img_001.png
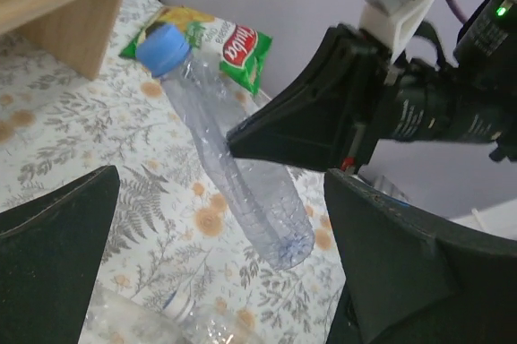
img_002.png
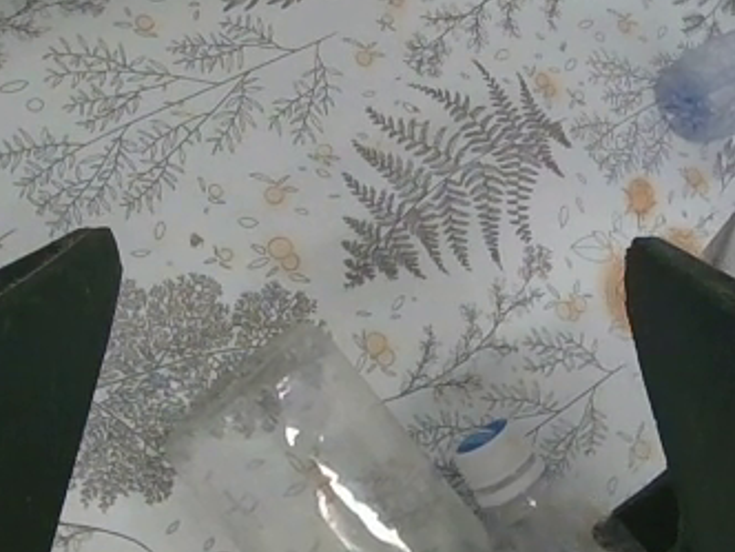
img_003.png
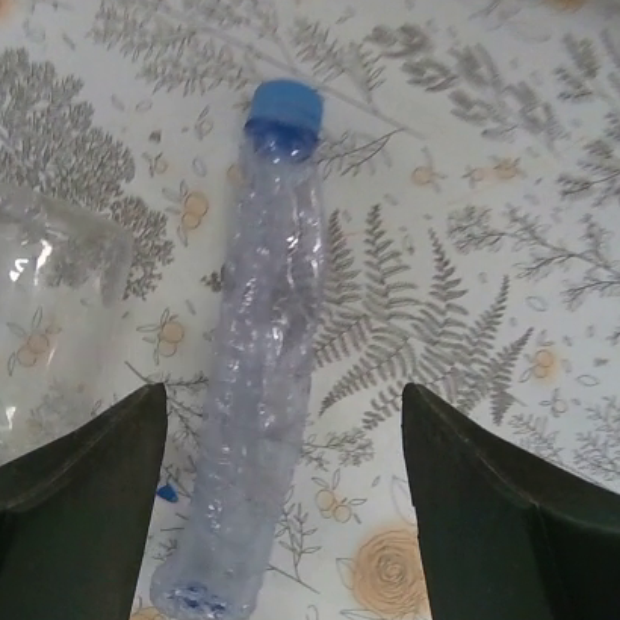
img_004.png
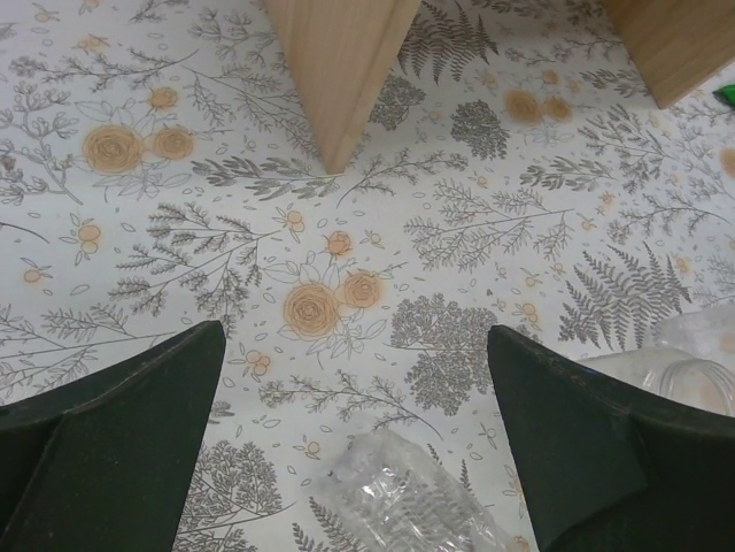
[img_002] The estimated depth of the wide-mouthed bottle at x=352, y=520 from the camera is 31 cm.
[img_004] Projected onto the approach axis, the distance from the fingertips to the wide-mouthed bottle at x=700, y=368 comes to 4 cm.
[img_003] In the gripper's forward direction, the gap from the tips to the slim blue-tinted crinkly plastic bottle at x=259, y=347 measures 9 cm.
